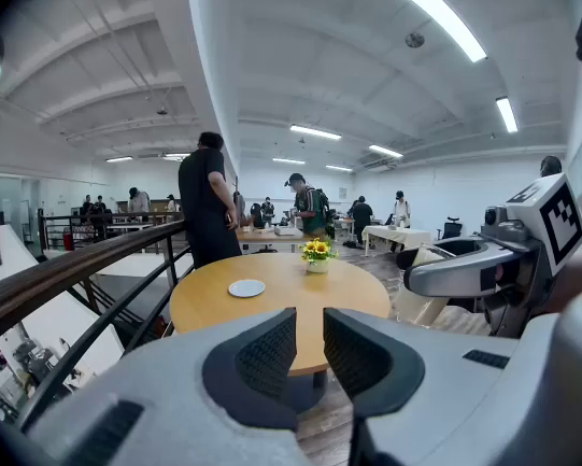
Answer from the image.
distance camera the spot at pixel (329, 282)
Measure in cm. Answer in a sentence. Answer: The spot at pixel (329, 282) lies at roughly 74.4 cm from the camera.
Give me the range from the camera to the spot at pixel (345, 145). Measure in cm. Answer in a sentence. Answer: Looking through the camera, the spot at pixel (345, 145) is about 506.0 cm away.
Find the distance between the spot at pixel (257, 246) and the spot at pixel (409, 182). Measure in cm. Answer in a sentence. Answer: A straight line from the spot at pixel (257, 246) to the spot at pixel (409, 182) would be 540.0 cm long.
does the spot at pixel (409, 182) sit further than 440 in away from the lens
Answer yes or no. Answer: No.
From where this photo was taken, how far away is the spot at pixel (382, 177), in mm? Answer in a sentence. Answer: Relative to the camera, the spot at pixel (382, 177) sits at a depth of 5734 mm.
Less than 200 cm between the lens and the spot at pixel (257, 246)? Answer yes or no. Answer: No.
